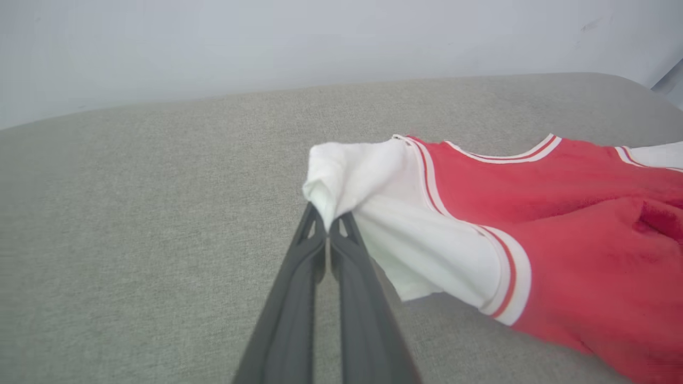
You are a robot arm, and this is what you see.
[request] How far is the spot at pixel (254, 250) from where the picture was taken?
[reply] 20.3 cm
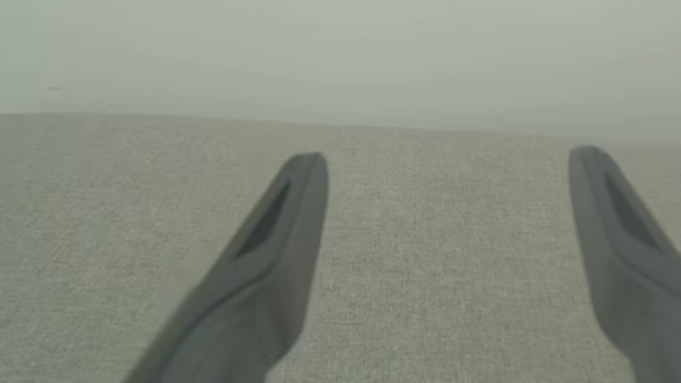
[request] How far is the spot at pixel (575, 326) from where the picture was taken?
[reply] 28.7 cm
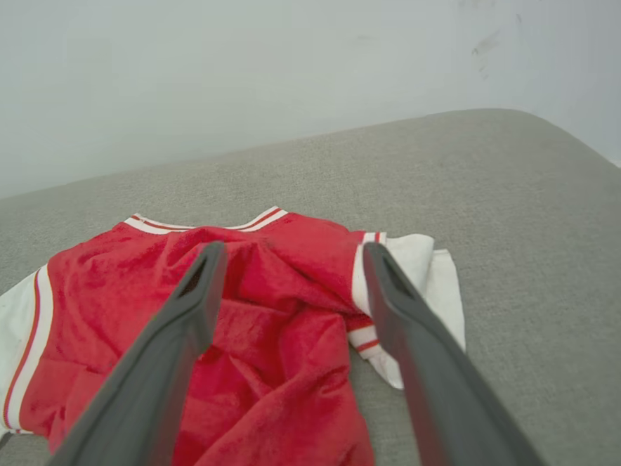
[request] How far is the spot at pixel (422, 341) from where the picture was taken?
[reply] 7.6 cm
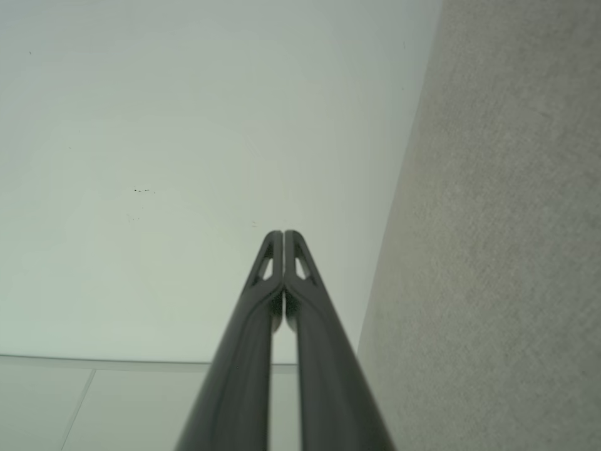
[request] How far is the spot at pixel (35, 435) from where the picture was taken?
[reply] 79.6 cm
